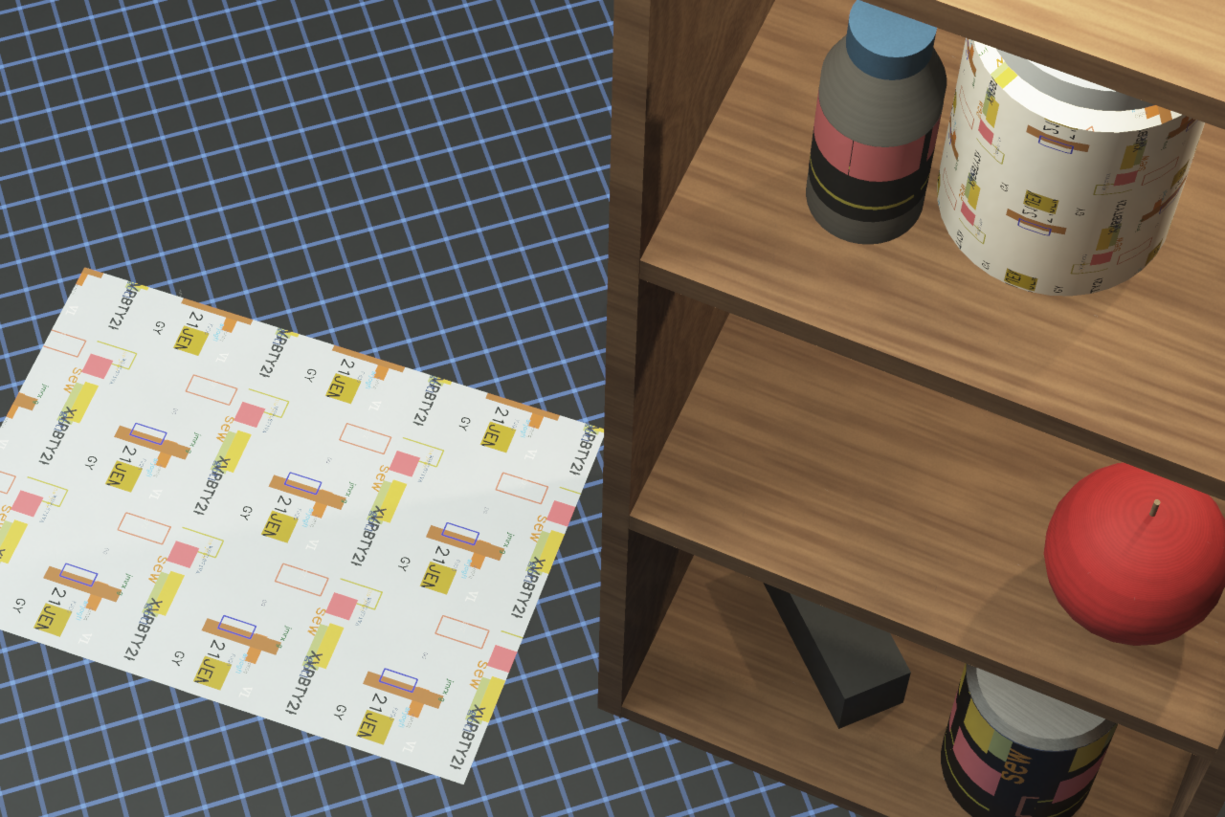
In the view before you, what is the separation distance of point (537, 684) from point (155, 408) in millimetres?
254

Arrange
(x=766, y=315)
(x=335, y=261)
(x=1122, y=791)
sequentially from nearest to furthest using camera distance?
(x=766, y=315), (x=1122, y=791), (x=335, y=261)

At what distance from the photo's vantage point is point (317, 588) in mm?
1435

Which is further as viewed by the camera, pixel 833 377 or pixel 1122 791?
pixel 1122 791

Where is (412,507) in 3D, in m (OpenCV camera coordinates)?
(-0.102, 0.051, 1.458)

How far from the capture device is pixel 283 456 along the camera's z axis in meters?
1.47

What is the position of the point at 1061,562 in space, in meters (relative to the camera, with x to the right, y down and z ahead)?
(0.182, 0.062, 1.155)

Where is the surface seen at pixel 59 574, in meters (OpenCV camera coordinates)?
(-0.279, 0.084, 1.437)

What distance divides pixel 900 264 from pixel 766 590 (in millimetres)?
410

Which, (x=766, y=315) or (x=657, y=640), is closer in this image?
(x=766, y=315)

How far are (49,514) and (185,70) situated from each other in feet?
0.94

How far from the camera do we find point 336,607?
143.0 cm

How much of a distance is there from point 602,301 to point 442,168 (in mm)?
122

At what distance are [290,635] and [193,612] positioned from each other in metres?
0.05

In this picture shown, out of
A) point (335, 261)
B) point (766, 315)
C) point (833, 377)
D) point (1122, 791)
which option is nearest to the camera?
point (766, 315)

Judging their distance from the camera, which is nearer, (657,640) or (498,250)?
(657,640)

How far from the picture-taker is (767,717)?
1.39 meters

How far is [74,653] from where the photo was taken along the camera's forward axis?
141.5 cm

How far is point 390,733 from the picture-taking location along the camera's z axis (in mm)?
1396

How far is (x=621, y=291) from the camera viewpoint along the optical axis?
1063 millimetres

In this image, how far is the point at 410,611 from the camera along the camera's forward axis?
1.43 meters

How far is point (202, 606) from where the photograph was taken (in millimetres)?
1429

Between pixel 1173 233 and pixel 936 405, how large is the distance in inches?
8.50
